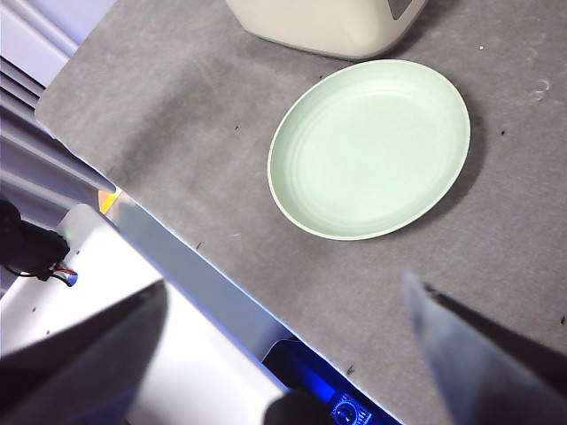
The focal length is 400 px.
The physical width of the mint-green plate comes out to 195 millimeters.
